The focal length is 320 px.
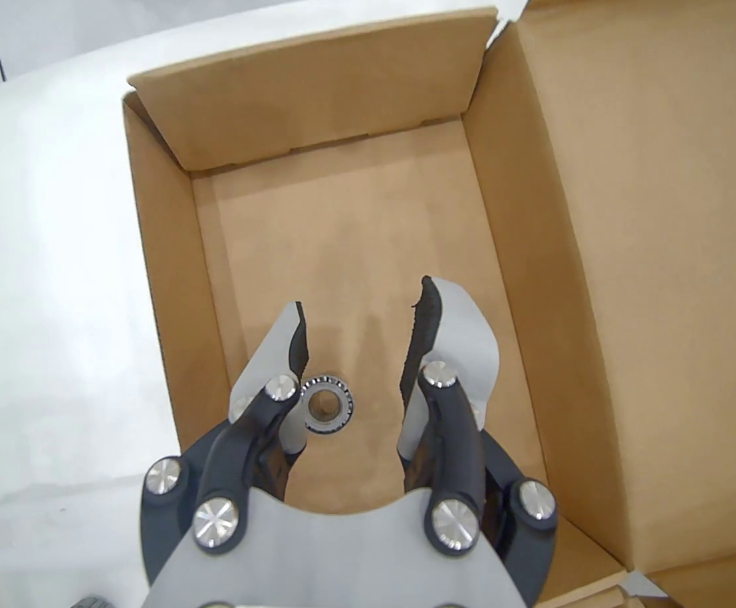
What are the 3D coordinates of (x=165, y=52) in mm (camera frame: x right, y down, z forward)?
(-152, -190, 218)

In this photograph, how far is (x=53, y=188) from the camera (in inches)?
8.26

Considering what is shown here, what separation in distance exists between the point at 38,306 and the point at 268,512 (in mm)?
266

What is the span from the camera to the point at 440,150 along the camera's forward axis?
0.738 feet

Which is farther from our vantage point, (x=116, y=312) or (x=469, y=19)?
(x=116, y=312)

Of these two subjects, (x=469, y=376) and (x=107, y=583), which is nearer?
(x=469, y=376)

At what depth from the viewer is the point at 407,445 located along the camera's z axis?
8.9cm

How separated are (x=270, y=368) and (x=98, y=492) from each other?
222 mm

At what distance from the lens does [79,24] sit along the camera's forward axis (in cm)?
79.0

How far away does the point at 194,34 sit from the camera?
220 mm

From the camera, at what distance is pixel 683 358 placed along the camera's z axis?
0.15 m

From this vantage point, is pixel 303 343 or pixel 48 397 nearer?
pixel 303 343

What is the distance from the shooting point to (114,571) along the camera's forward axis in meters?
0.20

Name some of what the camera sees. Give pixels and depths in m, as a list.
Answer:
- small bearing (330,403): 0.210 m
- cardboard box (168,297): 0.160 m

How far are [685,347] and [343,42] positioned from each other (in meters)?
0.23

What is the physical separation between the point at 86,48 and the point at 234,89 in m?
1.14

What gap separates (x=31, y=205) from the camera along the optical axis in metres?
0.21

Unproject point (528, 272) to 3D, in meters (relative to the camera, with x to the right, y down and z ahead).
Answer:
(0.097, -0.020, 0.196)
